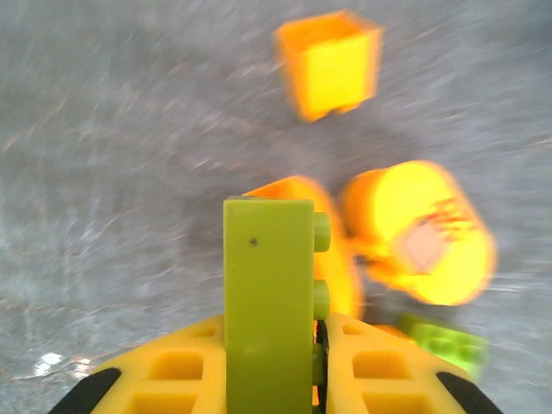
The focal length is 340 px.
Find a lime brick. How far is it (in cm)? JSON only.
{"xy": [269, 285], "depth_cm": 6.9}
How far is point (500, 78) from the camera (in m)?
0.177
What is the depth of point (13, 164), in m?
0.140
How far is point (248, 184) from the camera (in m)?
0.156
